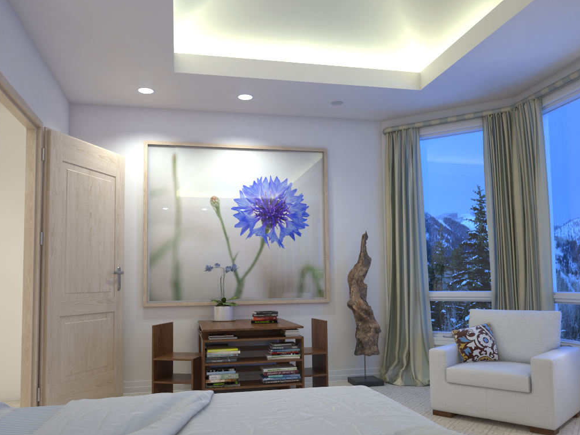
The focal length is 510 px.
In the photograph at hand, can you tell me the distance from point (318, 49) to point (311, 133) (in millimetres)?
939

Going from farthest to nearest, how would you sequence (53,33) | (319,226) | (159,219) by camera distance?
(319,226)
(159,219)
(53,33)

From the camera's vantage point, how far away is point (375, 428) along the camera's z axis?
1.40m

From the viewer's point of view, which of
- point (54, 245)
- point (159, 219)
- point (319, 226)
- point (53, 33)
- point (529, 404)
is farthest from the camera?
point (319, 226)

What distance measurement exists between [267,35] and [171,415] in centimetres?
323

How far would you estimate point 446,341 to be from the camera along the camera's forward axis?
4528mm

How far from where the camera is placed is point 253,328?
3666mm

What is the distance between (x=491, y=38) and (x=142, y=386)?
3.78 m

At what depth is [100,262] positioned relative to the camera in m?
3.98

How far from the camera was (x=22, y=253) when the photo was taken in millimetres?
4232

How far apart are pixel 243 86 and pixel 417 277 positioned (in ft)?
7.56

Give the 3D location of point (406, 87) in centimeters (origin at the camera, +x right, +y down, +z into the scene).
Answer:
(96, -107, 426)

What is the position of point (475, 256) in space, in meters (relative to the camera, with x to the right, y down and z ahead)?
(1.67, 0.35, 4.57)

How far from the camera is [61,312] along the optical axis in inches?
139

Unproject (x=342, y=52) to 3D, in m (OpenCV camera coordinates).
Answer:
(0.42, -1.33, 4.20)

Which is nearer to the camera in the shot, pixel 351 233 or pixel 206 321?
pixel 206 321

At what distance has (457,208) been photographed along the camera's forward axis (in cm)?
469

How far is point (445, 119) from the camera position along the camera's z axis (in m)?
4.68

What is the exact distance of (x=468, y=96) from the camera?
14.6 feet

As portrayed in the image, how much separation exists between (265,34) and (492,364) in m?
2.90

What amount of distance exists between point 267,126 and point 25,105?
2.20 meters

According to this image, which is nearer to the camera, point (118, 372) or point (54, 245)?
point (54, 245)
